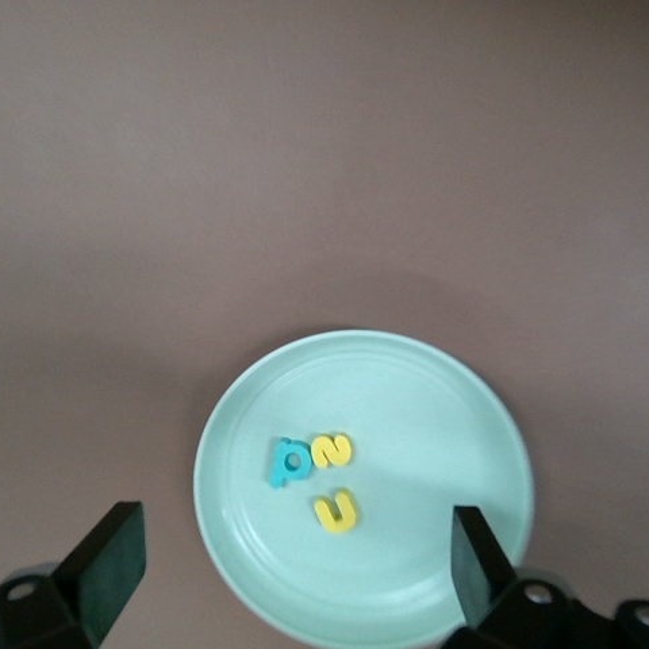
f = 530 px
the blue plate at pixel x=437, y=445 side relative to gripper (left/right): right
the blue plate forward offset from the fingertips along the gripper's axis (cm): 15.9
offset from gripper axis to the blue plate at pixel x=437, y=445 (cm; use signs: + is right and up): [7.5, -3.3]
